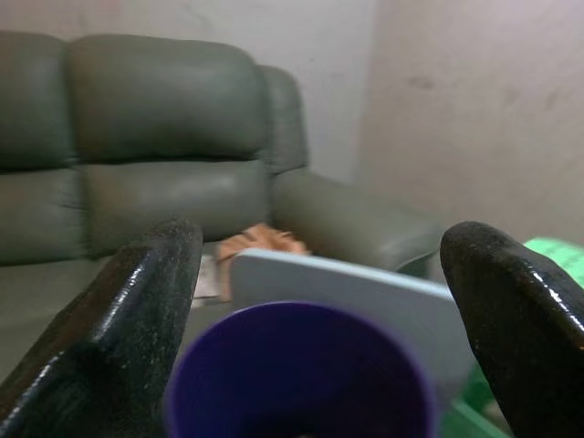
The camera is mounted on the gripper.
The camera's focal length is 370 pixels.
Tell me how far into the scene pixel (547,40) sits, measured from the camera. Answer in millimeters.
878 mm
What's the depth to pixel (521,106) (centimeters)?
93.5 cm
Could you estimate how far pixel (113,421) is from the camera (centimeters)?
6.1 cm
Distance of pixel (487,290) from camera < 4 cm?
No
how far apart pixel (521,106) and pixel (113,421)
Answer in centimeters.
111.0 cm
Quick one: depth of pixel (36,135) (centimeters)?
89.0 cm
